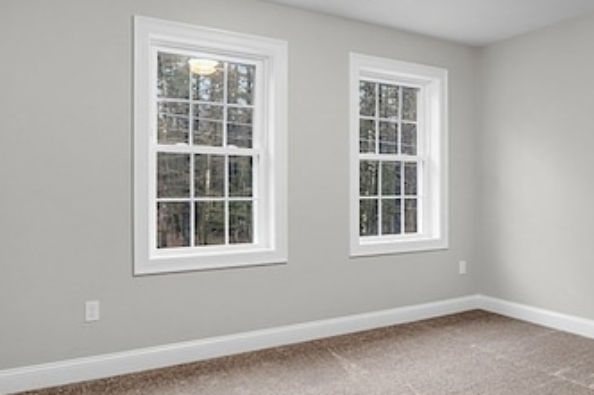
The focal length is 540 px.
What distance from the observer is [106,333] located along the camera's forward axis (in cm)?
360

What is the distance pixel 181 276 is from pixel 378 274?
1.62 meters

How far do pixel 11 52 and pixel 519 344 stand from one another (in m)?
3.80

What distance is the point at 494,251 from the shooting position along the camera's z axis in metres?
4.85

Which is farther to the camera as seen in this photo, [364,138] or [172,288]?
[364,138]

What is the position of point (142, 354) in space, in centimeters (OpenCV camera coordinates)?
(-95, 100, 367)

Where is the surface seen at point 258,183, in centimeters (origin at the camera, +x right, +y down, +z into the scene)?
(-26, -11, 420)

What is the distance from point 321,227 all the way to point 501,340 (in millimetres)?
1647

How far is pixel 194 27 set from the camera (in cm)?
384

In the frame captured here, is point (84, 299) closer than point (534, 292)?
Yes

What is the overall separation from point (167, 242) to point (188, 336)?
2.15ft

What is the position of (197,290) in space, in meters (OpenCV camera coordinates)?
(-0.64, 0.63, 3.84)

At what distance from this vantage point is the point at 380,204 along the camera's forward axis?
15.5 feet

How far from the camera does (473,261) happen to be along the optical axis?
504cm

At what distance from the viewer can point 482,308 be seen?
16.3ft

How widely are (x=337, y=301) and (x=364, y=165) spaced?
3.87 feet

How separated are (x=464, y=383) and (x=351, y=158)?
2.00 meters

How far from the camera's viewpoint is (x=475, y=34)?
15.2 feet

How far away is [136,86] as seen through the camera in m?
3.68

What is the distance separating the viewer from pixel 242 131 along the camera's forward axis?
4.15 m
